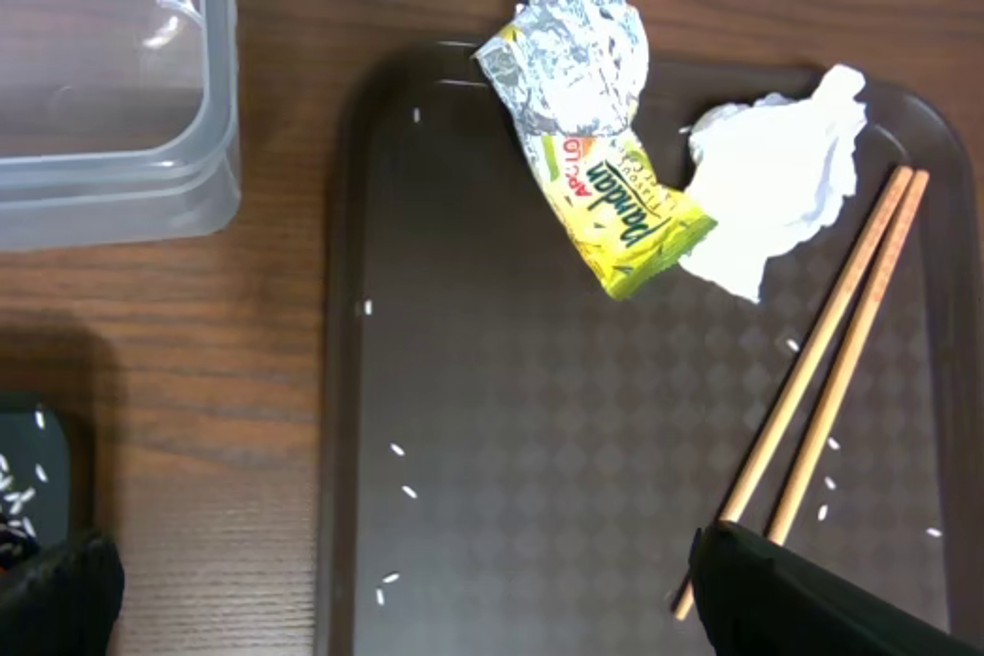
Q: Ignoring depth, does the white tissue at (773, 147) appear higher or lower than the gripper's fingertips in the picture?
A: higher
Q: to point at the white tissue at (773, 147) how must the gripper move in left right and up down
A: 6.3 in to the right; 1.2 in up
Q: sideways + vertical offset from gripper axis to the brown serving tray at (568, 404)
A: 2.8 in to the right; 2.8 in down
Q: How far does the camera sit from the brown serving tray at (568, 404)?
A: 10.5 in
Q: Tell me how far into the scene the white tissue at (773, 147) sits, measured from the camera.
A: 10.5 in
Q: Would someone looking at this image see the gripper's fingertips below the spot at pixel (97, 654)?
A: no
